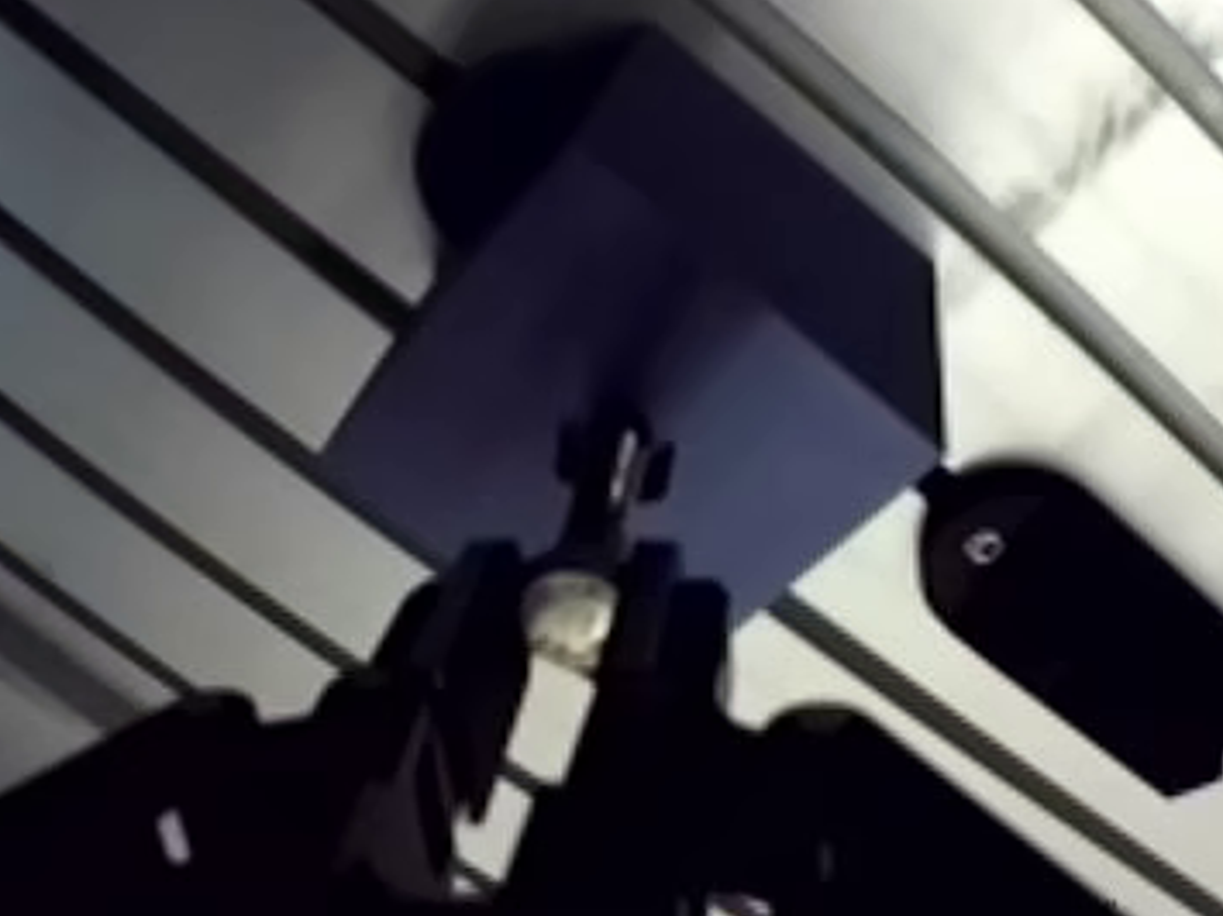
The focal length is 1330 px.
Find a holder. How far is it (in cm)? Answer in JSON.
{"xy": [1093, 625], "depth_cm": 28.6}
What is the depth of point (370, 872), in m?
0.105
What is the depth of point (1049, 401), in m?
0.278
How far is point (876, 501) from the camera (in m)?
0.210
